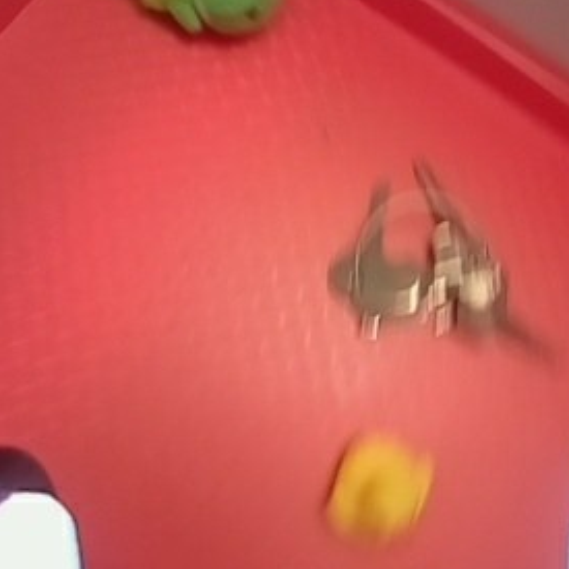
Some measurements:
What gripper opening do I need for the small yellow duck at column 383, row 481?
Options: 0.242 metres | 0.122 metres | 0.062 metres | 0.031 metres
0.031 metres
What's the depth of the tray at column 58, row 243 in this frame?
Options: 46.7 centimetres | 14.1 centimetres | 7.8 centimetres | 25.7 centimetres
25.7 centimetres
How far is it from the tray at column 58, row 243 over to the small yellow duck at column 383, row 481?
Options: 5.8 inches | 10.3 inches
5.8 inches
